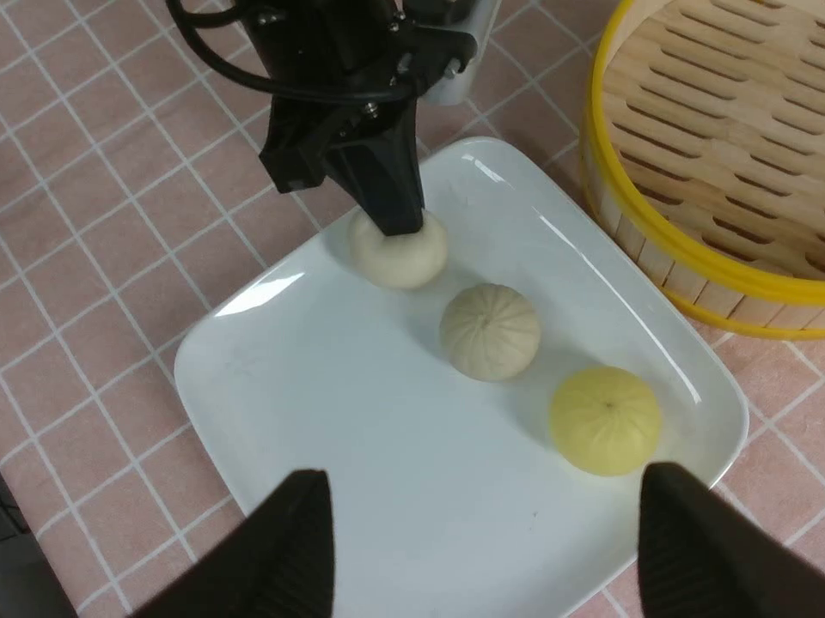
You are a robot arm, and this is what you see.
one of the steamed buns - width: 5.3 centimeters.
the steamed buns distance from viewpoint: 39.4 centimeters.
